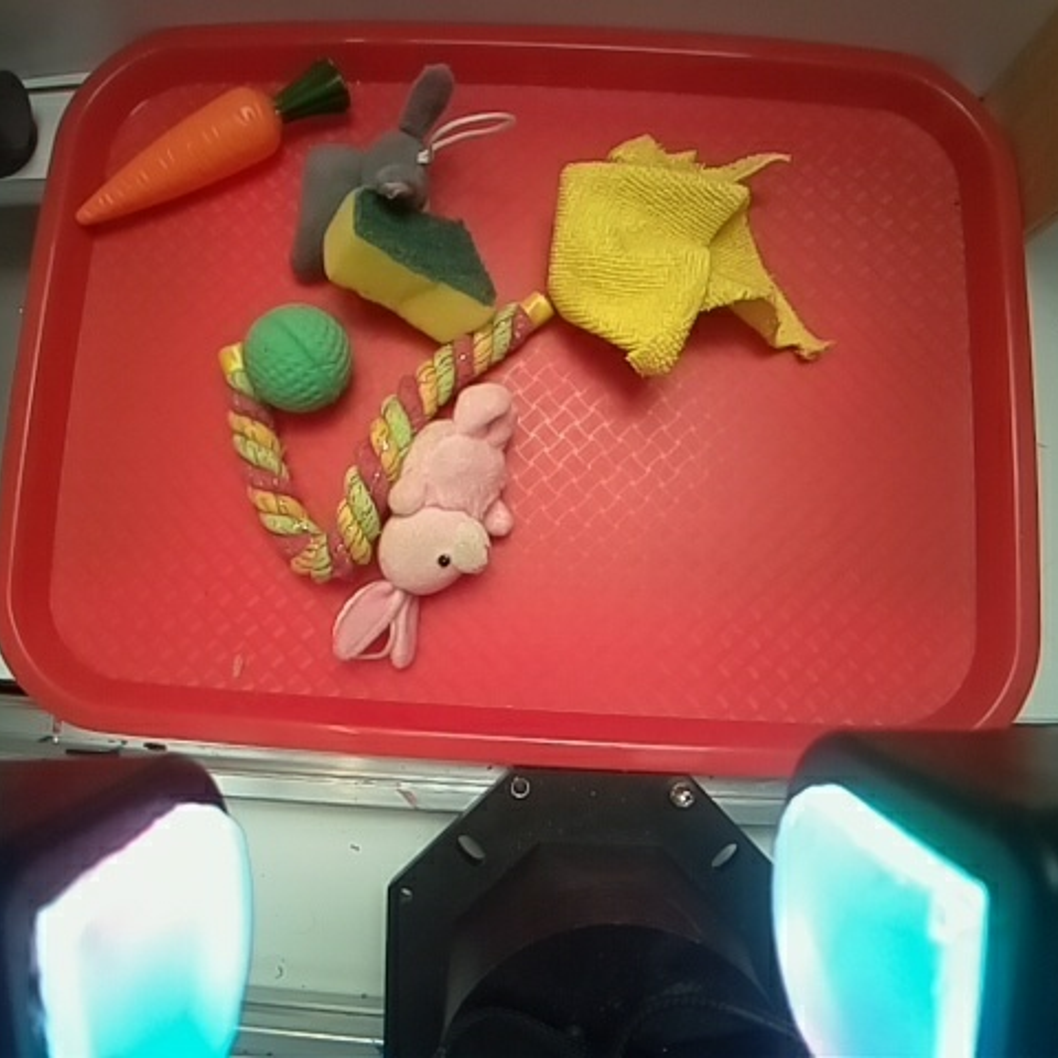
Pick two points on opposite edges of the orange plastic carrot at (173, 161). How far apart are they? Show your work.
Actual size ≈ 12.3 cm
Edges: (78, 209), (340, 78)
Size in pixels = sqrt((340 - 78)^2 + (209 - 78)^2) = 293 px
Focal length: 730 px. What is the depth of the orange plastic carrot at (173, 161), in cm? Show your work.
Depth = focal length * actual size / size in pixels = 730 * 12.3 / 293 = 30.6 cm
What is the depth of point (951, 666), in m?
0.276
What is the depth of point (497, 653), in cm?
27.9
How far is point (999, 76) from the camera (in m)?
0.280
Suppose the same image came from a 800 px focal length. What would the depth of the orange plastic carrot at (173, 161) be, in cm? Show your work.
Depth = focal length * actual size / size in pixels = 800 * 12.3 / 293 = 33.6 cm
